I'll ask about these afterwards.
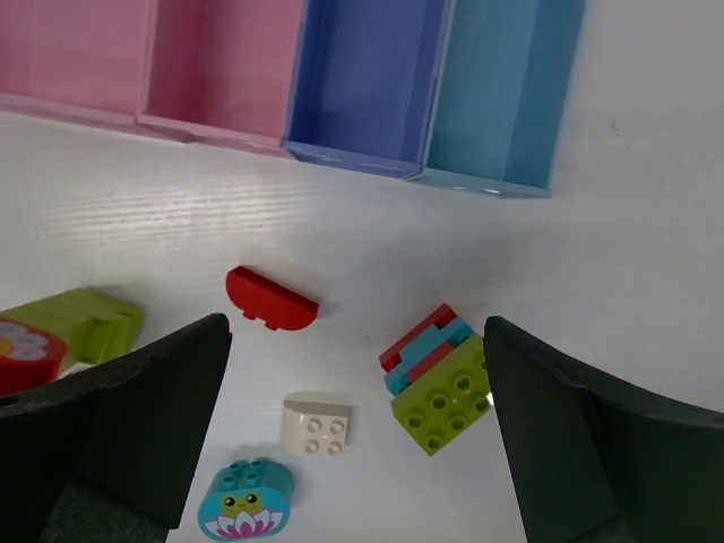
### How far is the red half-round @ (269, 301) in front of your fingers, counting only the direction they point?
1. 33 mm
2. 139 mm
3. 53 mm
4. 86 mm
4

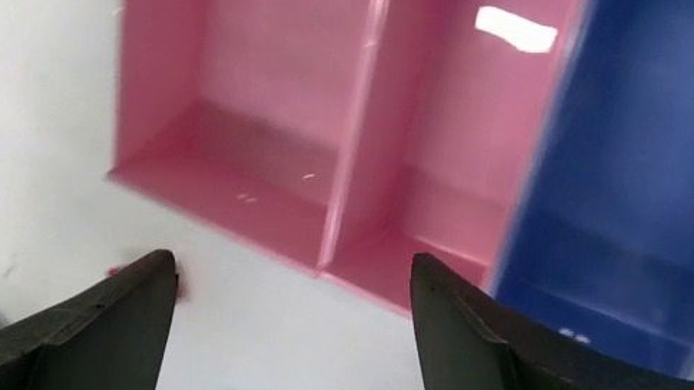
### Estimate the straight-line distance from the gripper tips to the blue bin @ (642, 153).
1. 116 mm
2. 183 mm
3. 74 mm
2

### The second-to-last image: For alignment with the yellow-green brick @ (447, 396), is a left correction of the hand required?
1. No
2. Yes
1

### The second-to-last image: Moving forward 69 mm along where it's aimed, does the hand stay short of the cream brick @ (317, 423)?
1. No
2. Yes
1

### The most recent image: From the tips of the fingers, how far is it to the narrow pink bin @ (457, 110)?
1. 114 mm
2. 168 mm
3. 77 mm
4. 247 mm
2

